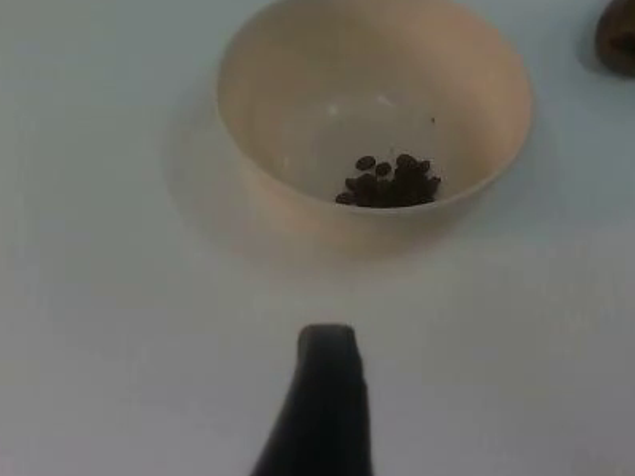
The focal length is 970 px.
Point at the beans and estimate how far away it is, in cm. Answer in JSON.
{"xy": [390, 182], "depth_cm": 48.8}
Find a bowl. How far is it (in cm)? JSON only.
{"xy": [371, 72], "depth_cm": 51.4}
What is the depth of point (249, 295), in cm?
45.1
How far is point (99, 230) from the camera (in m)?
0.477
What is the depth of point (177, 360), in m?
0.430
